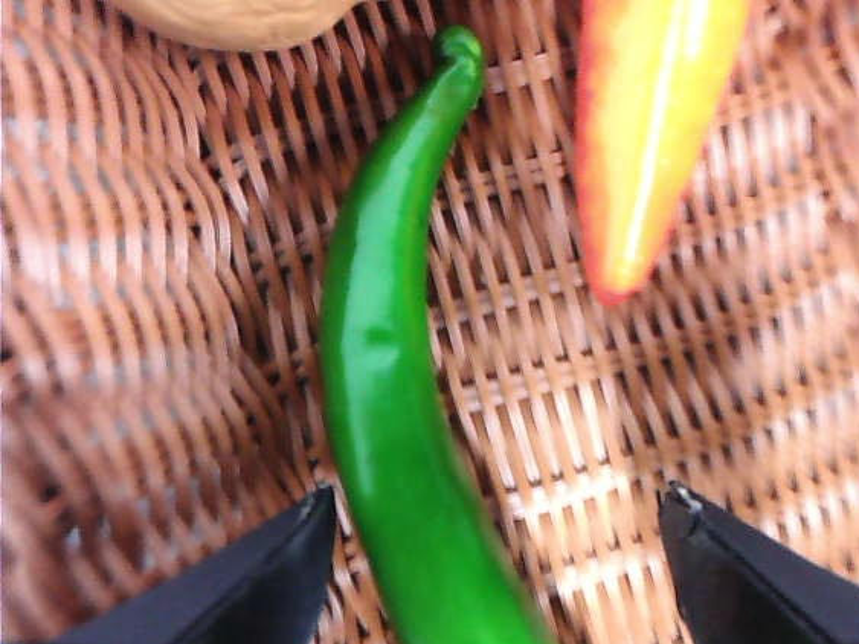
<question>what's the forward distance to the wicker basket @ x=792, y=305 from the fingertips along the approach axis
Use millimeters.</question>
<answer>47 millimeters</answer>
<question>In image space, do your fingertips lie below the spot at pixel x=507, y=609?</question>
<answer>No</answer>
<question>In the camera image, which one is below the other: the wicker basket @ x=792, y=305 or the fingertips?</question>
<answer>The fingertips</answer>
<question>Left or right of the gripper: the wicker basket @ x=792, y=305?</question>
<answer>Right</answer>
